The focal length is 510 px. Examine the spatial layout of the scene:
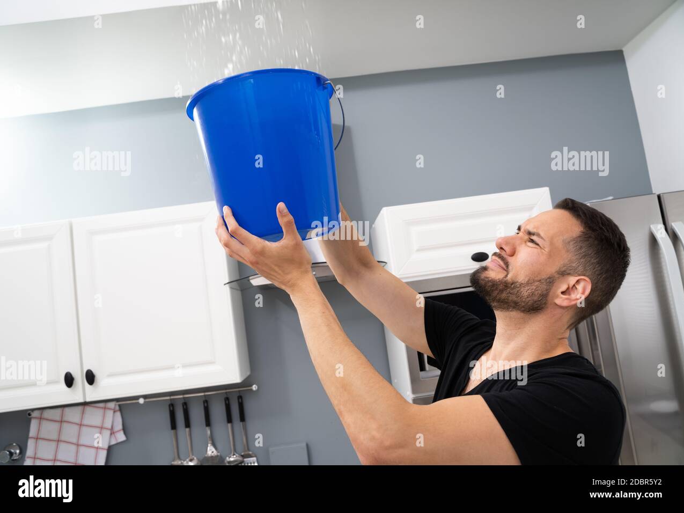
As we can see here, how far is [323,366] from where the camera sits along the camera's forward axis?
76 cm

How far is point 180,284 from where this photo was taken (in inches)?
82.0

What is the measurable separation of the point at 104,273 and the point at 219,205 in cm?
141

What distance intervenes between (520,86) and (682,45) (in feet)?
2.28

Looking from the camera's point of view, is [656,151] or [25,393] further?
[656,151]

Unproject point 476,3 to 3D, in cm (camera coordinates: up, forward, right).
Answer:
(100, 203, 53)

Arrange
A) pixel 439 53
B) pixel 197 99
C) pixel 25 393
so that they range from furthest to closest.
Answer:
pixel 439 53 > pixel 25 393 > pixel 197 99

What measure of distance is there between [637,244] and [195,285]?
1.68 meters

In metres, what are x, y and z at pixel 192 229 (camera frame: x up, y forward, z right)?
(0.11, 2.12, -0.62)

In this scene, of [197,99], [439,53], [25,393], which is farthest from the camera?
[439,53]

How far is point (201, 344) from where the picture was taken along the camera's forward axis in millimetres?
2060

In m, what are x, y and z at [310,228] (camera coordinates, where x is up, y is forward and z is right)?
(0.05, 0.89, -0.06)

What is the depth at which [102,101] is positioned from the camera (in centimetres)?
247

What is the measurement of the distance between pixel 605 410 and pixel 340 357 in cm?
45

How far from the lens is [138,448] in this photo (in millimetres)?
2356

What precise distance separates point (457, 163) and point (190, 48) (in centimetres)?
136

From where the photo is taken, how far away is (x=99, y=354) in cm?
204

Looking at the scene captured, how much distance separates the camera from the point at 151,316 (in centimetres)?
206

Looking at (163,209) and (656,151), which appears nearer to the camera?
(163,209)

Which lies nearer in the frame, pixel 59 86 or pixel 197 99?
pixel 197 99

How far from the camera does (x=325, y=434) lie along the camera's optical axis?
2388 millimetres

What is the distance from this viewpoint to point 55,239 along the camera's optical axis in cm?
210

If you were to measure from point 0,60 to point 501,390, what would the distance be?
87.1 inches
